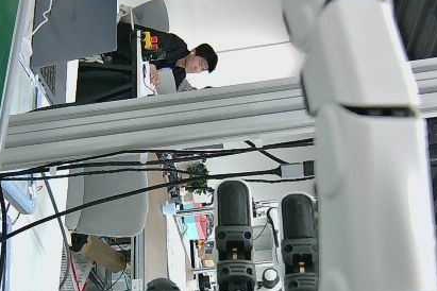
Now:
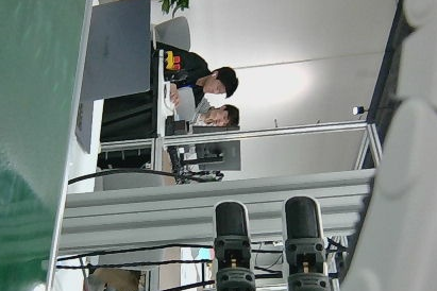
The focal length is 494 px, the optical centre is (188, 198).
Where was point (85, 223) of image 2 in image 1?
[41, 136]
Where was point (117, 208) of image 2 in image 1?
[70, 121]
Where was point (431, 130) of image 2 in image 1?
moved
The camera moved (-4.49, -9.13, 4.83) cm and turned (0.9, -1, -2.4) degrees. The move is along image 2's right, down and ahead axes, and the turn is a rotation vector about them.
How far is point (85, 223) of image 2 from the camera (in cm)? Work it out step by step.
In image 1: (41, 136)
Lens distortion: small
Corrected for the turn = (41, 136) rotated by (-0.9, 1, 2.4) degrees = (53, 138)
Shift in y = 138 - 223 = -85 px
Pixels from centre = 138 - 198 = -60 px
Depth = (focal length * move down - pixels from centre * move ahead) / shift = (494 * (-9.13) - (-60) * 4.83) / (-85) = (-4510.22 - (-289.8)) / (-85) = -4220.42 / (-85) = 49.7 cm
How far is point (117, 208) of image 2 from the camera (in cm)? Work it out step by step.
In image 1: (70, 121)
Lens distortion: small
Corrected for the turn = (70, 121) rotated by (-0.9, 1, 2.4) degrees = (82, 125)
Shift in y = 125 - 208 = -83 px
Pixels from centre = 125 - 198 = -73 px
Depth = (focal length * move down - pixels from centre * move ahead) / shift = (494 * (-9.13) - (-73) * 4.83) / (-83) = (-4510.22 - (-352.59)) / (-83) = -4157.63 / (-83) = 50.1 cm
